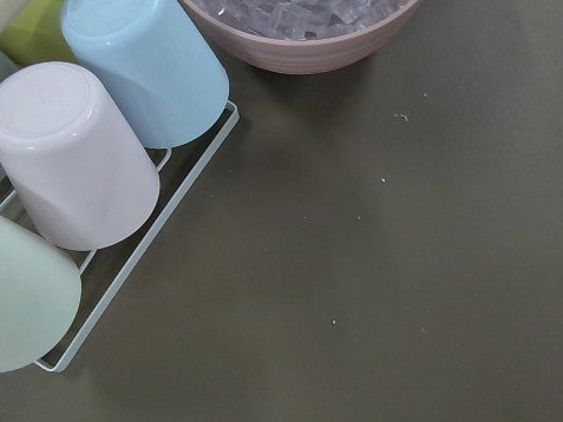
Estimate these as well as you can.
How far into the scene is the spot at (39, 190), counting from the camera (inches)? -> about 10.6 in
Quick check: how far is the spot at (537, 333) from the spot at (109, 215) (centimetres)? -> about 28.6 cm
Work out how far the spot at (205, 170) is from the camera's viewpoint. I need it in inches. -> about 16.4 in
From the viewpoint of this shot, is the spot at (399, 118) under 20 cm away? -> no
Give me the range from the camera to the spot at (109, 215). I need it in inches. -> about 11.6 in
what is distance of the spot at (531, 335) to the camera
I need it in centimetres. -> about 36.8 cm
